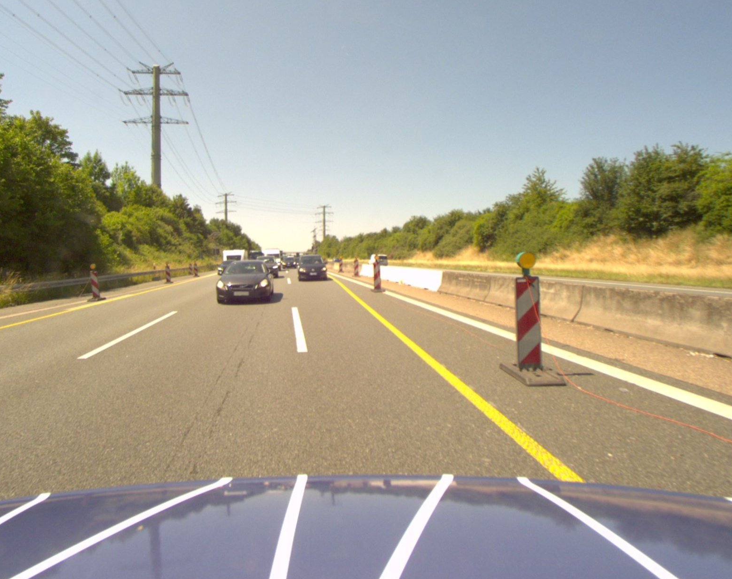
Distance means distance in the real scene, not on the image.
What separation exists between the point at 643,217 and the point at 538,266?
28.3ft

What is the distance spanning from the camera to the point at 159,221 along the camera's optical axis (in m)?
59.7

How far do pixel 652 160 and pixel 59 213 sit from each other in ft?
148

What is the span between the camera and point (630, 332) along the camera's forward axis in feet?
26.9

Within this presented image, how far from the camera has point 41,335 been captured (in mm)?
9096

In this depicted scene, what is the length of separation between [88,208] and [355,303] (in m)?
20.9

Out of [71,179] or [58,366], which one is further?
[71,179]

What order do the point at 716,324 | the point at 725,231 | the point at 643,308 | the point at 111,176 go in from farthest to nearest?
the point at 111,176
the point at 725,231
the point at 643,308
the point at 716,324

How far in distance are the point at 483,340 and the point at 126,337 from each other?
24.0 ft

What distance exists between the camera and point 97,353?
24.0ft

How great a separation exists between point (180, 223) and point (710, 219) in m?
65.0

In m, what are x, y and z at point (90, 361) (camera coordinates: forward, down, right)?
(6.62, 1.21, -4.62)

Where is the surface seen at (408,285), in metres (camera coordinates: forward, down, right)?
(21.23, -0.24, 1.79)

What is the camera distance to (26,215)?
2014cm

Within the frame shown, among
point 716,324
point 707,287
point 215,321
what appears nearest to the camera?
point 716,324

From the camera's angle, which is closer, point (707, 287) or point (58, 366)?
point (58, 366)

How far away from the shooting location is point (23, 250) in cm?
2020

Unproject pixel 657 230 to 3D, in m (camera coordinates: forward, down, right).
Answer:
(39.24, -5.04, 23.33)

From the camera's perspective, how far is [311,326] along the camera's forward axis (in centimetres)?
1005

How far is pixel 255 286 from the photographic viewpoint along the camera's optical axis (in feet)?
44.7

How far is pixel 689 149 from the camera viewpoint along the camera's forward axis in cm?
3799

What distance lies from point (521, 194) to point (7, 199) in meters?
58.7

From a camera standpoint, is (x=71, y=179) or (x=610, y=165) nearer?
(x=71, y=179)
